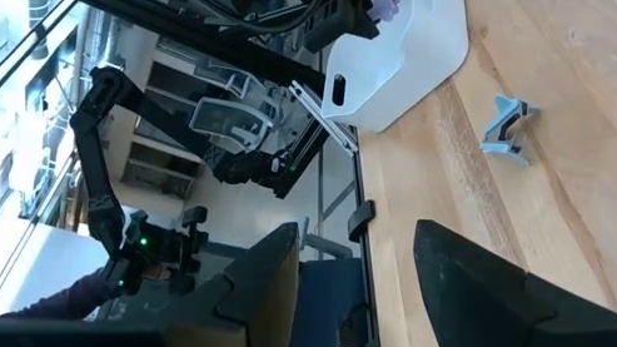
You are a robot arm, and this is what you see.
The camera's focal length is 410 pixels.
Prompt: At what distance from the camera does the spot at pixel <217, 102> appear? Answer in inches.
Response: The spot at pixel <217, 102> sits about 137.1 inches away.

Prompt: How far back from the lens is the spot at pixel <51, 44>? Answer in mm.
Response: About 3872 millimetres.

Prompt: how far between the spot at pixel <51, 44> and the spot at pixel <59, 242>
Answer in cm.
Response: ~193.9 centimetres

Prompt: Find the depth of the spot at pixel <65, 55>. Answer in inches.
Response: 162.8 inches from the camera.

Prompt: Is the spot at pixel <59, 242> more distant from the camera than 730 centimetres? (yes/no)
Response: no

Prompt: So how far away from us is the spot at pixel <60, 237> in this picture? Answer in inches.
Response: Close to 161.2 inches.

